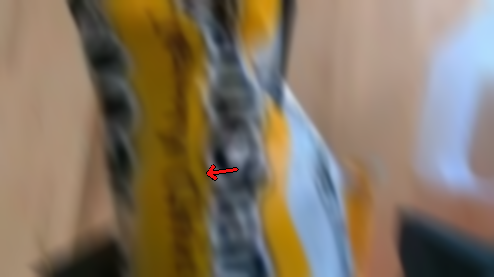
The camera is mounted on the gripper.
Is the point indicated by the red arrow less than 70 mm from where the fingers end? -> yes
